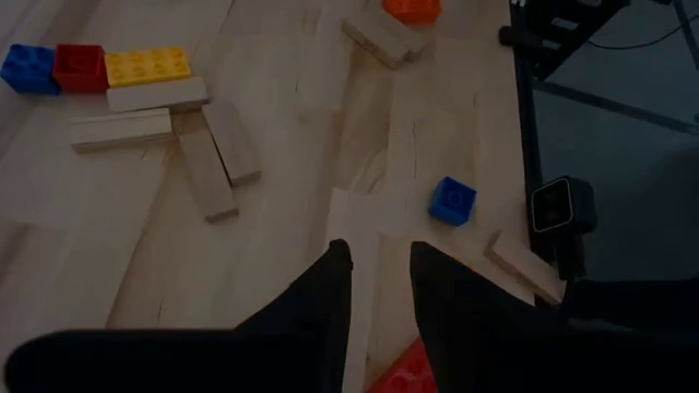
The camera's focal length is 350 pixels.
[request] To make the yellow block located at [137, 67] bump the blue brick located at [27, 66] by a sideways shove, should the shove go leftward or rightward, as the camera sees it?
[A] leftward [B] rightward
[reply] [A] leftward
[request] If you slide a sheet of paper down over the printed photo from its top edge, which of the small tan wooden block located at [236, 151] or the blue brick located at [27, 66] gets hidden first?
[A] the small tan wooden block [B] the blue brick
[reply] [B] the blue brick
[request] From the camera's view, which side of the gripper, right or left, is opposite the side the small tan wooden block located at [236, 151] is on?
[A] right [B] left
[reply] [A] right
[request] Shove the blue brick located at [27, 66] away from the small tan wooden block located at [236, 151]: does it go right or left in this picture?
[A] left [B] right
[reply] [A] left
